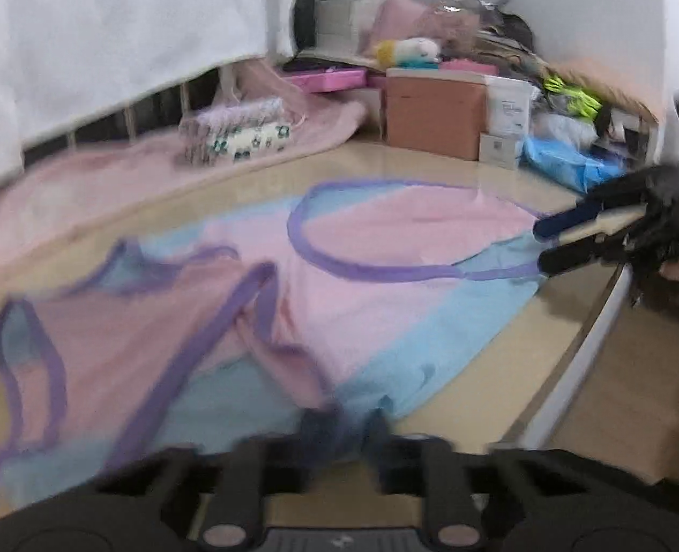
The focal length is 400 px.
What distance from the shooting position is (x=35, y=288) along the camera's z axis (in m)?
0.322

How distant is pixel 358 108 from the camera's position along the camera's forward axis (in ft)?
2.479

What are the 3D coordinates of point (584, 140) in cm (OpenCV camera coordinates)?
(46.2, -27.4, 63.2)

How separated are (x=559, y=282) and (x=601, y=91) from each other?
0.729 m

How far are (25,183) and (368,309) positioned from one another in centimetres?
67.3

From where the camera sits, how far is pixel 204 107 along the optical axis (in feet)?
2.727

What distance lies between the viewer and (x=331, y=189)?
46.0cm

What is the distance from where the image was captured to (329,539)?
2.21 inches

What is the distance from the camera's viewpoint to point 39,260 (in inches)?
15.07

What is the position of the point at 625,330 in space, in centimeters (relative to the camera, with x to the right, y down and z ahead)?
(111.8, 17.5, 126.4)

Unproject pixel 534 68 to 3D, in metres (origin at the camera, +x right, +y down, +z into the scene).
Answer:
(0.442, -0.496, 0.761)

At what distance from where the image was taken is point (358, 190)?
1.483 feet

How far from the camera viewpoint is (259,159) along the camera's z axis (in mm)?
607

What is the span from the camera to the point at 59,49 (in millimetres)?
511

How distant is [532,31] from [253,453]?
1326 millimetres

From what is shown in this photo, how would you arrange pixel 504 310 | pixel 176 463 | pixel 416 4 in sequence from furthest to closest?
1. pixel 416 4
2. pixel 504 310
3. pixel 176 463

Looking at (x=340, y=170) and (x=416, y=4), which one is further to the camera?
(x=416, y=4)

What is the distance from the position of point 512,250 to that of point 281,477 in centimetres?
29.3

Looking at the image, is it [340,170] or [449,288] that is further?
[340,170]

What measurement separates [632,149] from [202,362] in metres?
0.964

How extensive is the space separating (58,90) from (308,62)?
57.1 centimetres

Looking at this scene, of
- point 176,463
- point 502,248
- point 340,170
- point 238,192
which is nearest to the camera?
point 176,463

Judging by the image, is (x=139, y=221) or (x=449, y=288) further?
(x=139, y=221)
